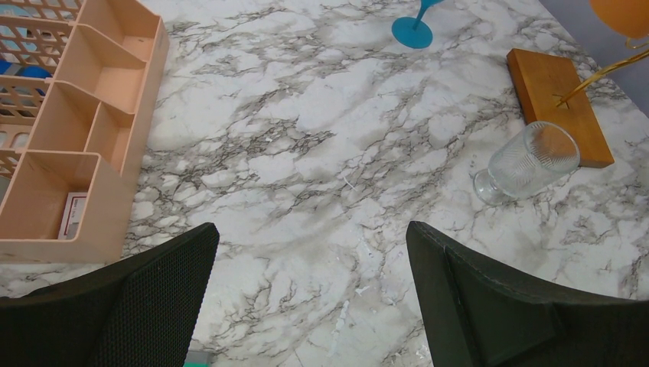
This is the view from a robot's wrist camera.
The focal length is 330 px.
(1) Measure how far the marble is from the gripper's fingertips.
Options: 8.2 inches | 12.9 inches
Solution: 12.9 inches
